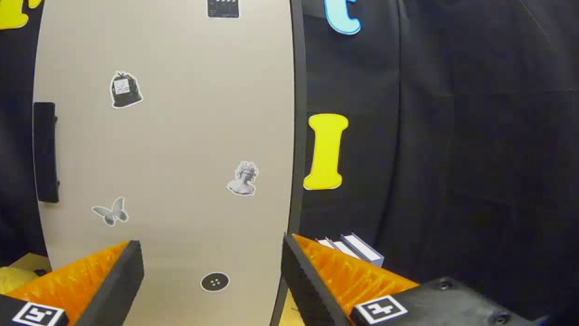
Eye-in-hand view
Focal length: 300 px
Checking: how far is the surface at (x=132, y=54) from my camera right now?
From the lens, the surface at (x=132, y=54) is about 12.3 inches away.
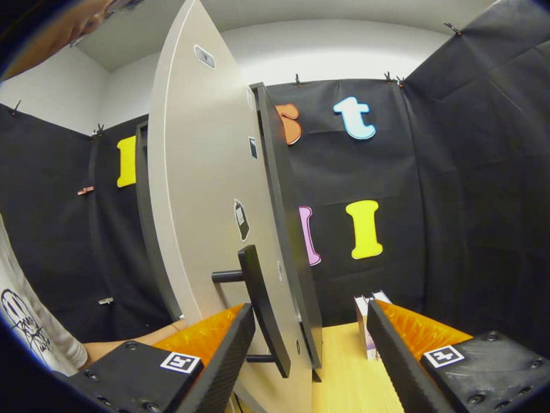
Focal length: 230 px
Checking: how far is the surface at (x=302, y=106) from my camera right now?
From the lens, the surface at (x=302, y=106) is about 43.4 inches away.
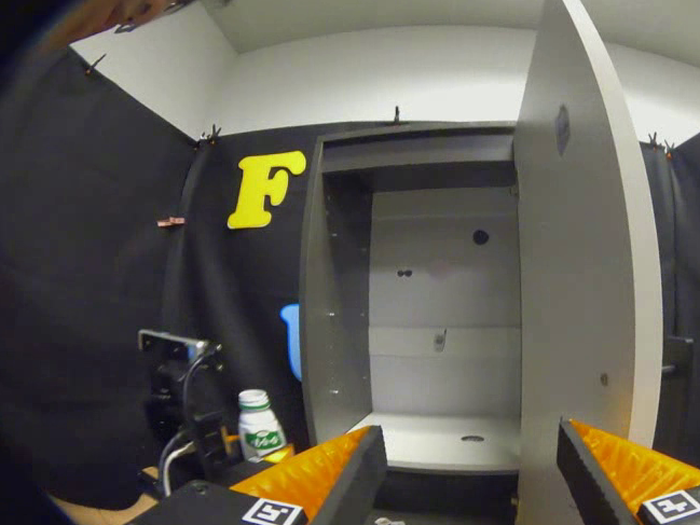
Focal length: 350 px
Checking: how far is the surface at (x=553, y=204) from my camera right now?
From the lens, the surface at (x=553, y=204) is about 9.8 inches away.
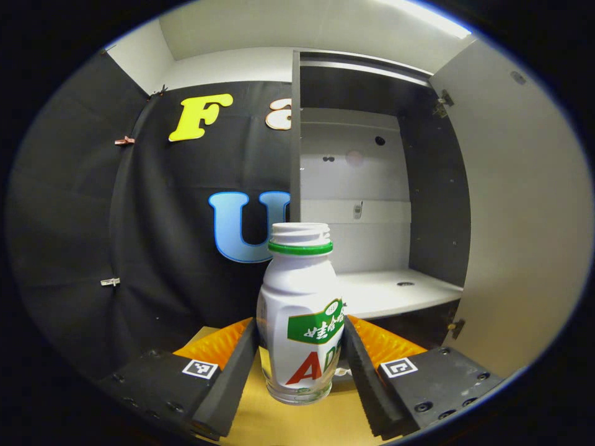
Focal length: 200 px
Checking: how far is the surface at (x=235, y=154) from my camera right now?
From the lens, the surface at (x=235, y=154) is about 27.8 inches away.
